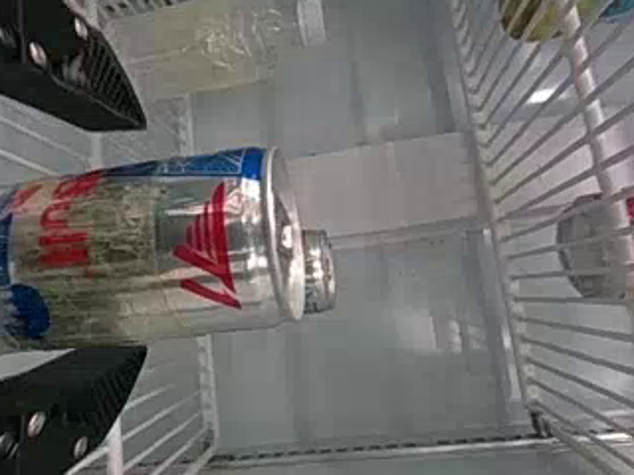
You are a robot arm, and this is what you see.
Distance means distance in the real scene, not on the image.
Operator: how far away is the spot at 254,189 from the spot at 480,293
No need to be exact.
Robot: 35 cm.
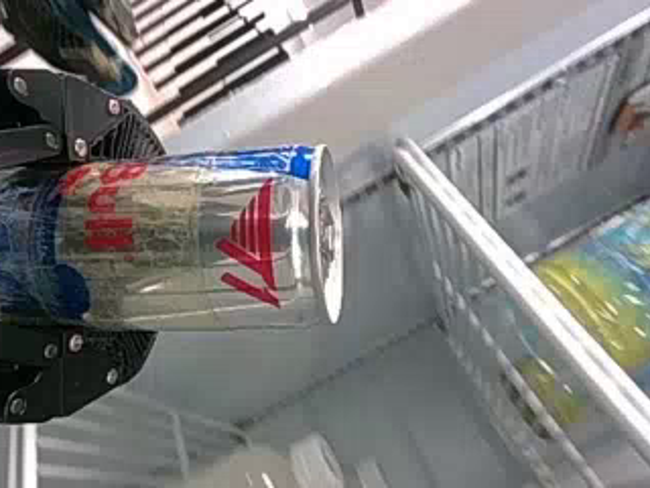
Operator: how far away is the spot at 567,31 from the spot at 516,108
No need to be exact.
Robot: 5 cm.
